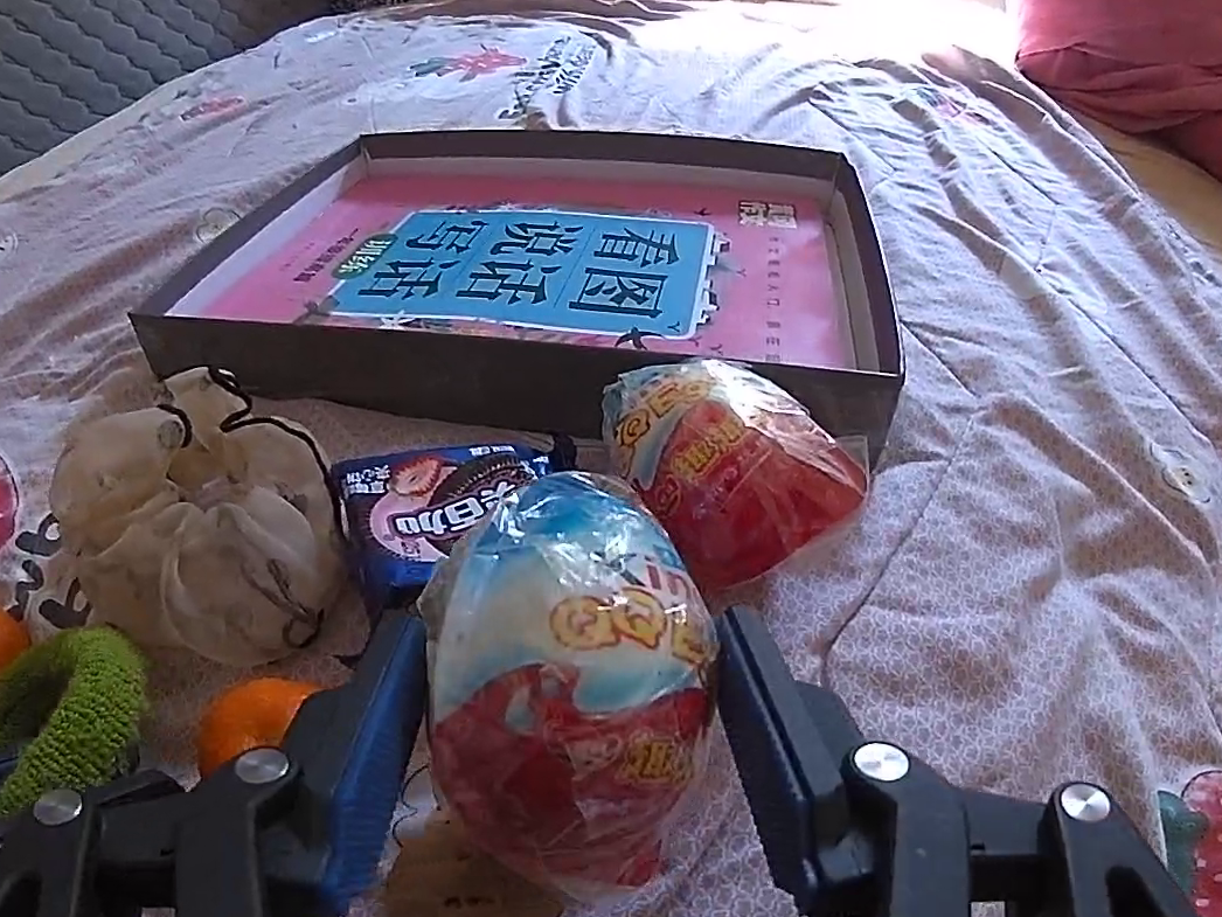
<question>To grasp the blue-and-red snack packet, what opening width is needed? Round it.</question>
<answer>about 4 cm</answer>
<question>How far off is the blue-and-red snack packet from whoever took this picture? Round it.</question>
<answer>about 10 cm</answer>
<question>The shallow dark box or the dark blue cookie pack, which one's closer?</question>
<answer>the dark blue cookie pack</answer>
